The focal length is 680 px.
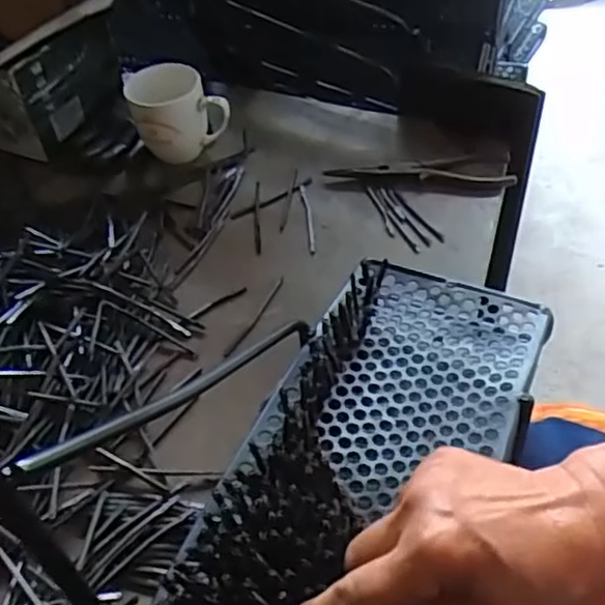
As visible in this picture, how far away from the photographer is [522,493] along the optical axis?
0.957 feet

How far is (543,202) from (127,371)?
1250 mm

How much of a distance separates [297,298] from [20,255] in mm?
261

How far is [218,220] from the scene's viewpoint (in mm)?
697

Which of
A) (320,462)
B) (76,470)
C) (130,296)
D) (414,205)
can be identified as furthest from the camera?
(414,205)

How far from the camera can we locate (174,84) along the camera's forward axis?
73.5 centimetres

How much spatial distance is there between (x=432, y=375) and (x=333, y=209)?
0.948 ft

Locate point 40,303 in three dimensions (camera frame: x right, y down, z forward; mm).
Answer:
(-236, 0, 616)

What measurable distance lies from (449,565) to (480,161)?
21.52 inches

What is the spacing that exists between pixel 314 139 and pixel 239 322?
0.30 metres

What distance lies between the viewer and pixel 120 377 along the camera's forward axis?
55.8cm

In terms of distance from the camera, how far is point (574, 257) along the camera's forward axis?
1415 millimetres

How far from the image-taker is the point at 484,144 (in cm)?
76.0

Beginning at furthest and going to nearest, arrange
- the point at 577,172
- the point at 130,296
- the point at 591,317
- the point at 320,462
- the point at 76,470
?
the point at 577,172, the point at 591,317, the point at 130,296, the point at 76,470, the point at 320,462

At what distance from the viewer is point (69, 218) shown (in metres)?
0.71

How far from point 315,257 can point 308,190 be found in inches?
4.28

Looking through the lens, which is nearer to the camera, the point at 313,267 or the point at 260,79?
the point at 313,267

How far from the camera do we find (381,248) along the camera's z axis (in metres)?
0.65

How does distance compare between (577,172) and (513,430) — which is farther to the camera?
(577,172)

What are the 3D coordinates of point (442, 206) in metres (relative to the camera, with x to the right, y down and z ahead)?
(0.142, -0.097, 0.690)

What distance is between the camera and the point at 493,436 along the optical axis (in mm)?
413

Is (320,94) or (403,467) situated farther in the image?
(320,94)

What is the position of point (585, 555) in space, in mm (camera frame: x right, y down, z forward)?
(113, 101, 271)
